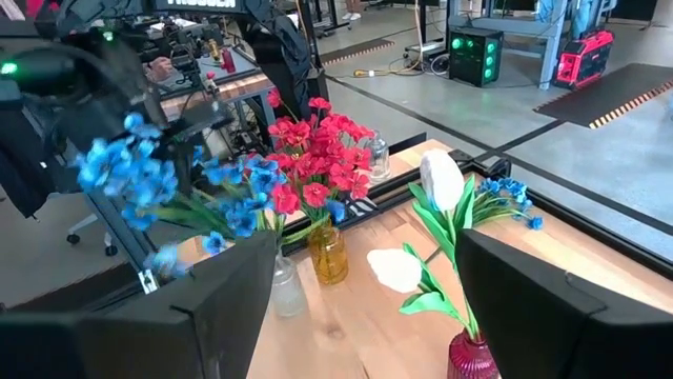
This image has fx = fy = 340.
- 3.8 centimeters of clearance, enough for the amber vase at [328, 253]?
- No
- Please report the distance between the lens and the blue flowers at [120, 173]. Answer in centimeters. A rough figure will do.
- Approximately 30 centimeters
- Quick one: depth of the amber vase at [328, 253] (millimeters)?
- Approximately 591 millimeters
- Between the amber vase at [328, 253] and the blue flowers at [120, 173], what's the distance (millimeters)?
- Approximately 364 millimeters
